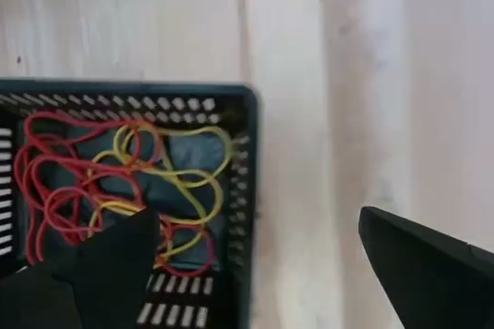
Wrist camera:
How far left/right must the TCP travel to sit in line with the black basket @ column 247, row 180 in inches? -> 0.1 in left
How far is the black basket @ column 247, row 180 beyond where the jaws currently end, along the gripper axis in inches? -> approximately 1.3 in
